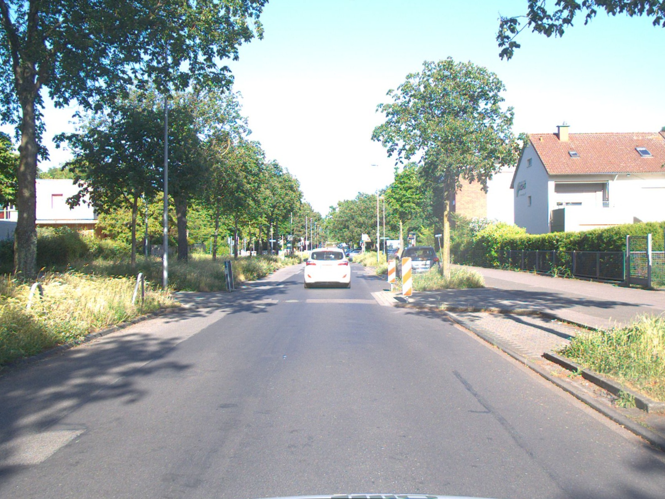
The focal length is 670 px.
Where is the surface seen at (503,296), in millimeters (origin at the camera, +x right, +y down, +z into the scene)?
(4856, 1271, 18896)

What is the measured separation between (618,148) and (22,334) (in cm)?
4530

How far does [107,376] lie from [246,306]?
9547 millimetres

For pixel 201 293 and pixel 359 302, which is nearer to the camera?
pixel 359 302

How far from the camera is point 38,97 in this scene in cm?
1607

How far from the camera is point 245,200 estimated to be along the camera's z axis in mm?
43073

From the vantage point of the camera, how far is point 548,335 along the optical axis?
11552mm

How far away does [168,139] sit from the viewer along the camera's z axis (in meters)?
21.4

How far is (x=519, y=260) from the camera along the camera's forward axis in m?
35.4

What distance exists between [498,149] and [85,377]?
17186 mm

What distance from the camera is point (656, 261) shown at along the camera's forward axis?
22.3 meters

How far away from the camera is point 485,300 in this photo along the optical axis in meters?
18.0

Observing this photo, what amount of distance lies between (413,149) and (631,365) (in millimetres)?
16638

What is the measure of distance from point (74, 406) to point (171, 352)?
337 centimetres

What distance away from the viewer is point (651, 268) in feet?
73.4

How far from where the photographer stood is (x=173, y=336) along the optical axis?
12017mm

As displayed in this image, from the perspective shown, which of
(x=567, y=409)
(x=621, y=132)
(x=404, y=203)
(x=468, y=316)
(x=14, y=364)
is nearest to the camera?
(x=567, y=409)

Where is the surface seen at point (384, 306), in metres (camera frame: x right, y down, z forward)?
(1.38, 1.43, 17.78)

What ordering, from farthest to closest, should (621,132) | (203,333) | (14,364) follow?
1. (621,132)
2. (203,333)
3. (14,364)

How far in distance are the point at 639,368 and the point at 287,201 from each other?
192 ft

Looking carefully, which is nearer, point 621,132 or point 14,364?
point 14,364

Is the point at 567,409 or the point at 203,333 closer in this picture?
the point at 567,409

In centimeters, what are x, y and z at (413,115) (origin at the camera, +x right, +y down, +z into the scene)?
(287, -452, 2364)
